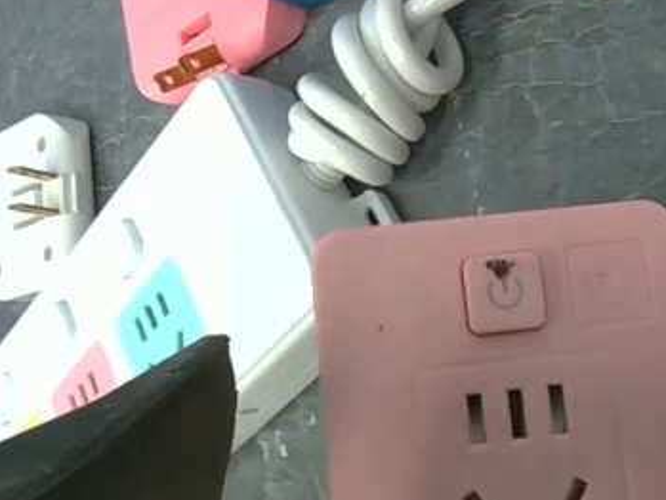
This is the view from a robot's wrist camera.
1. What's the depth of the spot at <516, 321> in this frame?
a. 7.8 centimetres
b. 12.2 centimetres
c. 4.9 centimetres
b
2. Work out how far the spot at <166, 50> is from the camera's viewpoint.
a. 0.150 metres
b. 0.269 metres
b
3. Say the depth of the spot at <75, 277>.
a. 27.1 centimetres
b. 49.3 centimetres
a
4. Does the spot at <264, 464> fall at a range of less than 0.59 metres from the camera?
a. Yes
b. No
a
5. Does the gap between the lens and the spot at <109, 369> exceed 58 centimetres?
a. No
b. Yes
a
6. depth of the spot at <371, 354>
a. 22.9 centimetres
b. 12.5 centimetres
b
